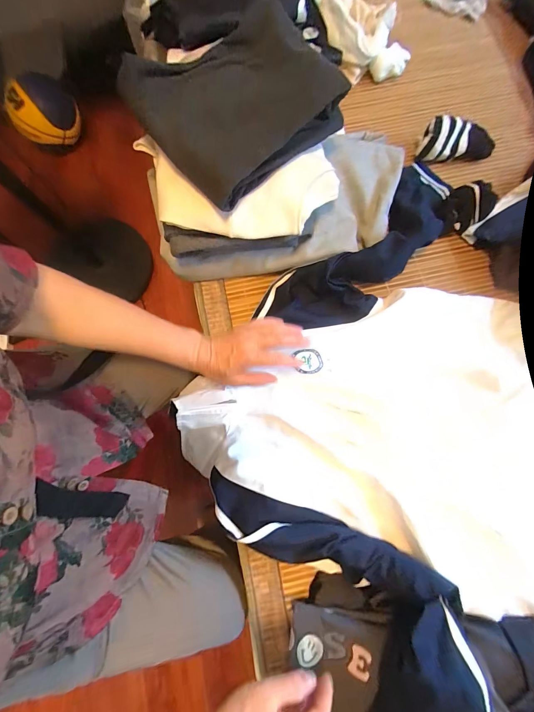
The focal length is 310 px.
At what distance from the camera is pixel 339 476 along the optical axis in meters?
0.466

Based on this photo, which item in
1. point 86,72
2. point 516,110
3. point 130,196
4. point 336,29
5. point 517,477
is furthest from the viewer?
point 130,196

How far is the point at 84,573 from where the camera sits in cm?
33.6

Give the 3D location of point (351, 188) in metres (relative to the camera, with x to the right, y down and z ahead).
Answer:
(0.141, -0.278, 0.519)

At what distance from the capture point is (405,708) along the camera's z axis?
35.9cm

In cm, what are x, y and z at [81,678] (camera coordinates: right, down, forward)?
(-21.9, 38.1, 36.9)

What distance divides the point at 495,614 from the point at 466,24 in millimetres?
1115

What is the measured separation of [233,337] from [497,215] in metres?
0.524

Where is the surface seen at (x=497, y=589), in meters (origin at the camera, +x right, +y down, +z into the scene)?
(0.303, 0.307, 0.410)

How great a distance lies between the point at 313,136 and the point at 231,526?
55.5 centimetres

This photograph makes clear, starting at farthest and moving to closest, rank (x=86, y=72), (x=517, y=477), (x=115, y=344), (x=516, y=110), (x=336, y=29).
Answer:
(x=86, y=72)
(x=516, y=110)
(x=336, y=29)
(x=517, y=477)
(x=115, y=344)

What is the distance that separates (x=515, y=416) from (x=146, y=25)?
92.6 centimetres

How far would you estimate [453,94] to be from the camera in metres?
0.632

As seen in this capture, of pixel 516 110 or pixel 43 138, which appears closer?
pixel 516 110

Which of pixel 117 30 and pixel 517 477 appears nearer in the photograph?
pixel 517 477

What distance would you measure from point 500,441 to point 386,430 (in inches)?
6.69

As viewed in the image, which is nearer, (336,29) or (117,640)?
(117,640)

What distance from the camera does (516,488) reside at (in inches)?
17.68

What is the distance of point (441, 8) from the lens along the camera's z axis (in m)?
0.678

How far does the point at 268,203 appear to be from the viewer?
43.4cm

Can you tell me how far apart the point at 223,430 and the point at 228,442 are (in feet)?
0.083

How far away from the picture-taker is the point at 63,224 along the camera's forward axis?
2.787 ft

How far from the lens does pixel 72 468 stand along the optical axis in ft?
1.156
